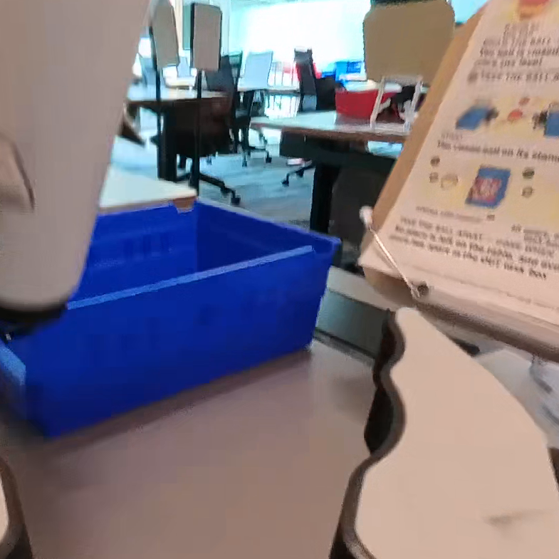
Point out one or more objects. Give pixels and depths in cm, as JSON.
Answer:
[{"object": "grey table", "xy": [185, 505], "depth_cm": 33.1}, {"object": "blue bin", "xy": [163, 305], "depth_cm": 39.9}]

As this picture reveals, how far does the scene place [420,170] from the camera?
446 millimetres

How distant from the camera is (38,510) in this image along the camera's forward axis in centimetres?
31.1

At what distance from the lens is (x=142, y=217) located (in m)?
0.606

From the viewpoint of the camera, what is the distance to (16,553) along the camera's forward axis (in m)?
0.063

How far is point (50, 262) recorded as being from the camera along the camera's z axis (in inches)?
10.69

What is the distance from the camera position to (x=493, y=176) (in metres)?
0.413
